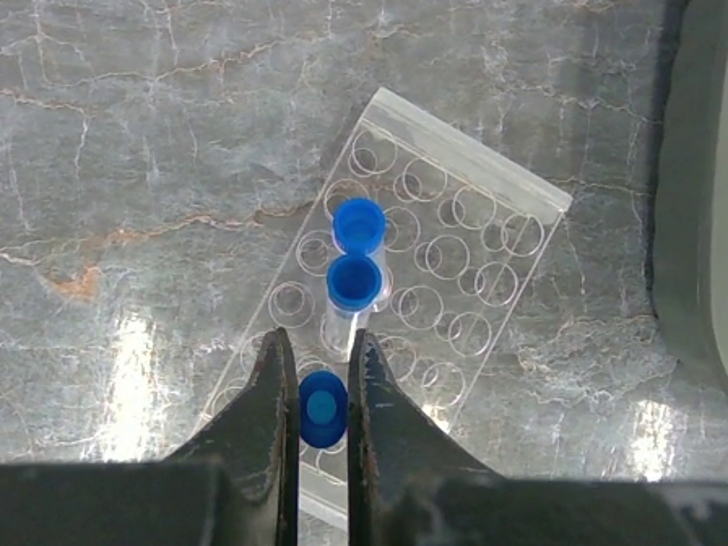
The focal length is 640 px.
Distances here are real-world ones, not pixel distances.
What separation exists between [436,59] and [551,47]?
0.047 metres

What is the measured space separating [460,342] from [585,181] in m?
0.081

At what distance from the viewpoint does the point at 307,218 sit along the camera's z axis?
0.776ft

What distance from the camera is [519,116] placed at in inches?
9.81

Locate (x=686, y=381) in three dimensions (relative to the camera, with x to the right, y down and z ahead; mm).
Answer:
(130, 44, 262)

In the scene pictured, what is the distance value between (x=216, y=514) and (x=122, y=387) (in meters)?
0.202

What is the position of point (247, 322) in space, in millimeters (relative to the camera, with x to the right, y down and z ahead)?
(-43, 18, 234)

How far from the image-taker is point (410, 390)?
9.59 inches

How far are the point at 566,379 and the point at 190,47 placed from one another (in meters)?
0.191

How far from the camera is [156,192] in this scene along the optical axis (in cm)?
22.8

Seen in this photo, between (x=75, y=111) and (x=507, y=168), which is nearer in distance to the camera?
(x=75, y=111)

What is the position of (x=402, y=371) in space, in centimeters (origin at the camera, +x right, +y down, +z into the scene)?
(1.4, 3.7, 24.3)

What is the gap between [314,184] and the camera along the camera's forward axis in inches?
9.33

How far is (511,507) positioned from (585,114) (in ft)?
0.806

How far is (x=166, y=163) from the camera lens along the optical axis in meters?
0.229

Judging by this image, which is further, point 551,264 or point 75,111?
point 551,264

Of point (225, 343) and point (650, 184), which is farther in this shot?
point (650, 184)

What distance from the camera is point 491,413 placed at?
24.9cm

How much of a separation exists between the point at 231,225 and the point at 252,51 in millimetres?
65

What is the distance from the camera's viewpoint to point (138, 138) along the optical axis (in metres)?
0.227

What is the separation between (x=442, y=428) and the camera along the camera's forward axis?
0.246 meters
